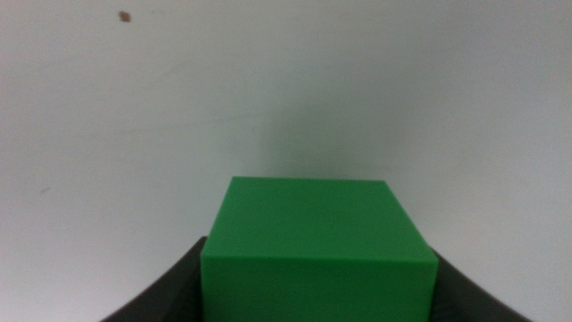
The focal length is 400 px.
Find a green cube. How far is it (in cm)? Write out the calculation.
Position in the image: (318, 255)
Edge pixels: (204, 249), (430, 249)
Size in the image = 430 - 204 = 226 px
Physical size: about 5.5 cm
Depth = focal length * physical size / size in the image = 400 * 5.5 / 226 = 9.7 cm
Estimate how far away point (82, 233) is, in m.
0.167
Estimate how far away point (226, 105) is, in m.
0.155
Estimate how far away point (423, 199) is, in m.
0.170
